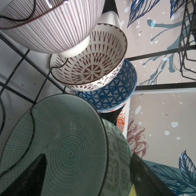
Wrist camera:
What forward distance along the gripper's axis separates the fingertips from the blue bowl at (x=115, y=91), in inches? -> 4.5 inches
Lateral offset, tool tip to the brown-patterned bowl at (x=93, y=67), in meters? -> right: 0.012 meters
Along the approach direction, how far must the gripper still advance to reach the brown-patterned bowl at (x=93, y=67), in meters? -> 0.140 meters
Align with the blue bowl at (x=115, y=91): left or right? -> right
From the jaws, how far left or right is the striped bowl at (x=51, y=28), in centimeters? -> left: 2.7 centimeters
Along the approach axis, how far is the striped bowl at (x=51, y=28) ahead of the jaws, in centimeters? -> 3.6 centimeters
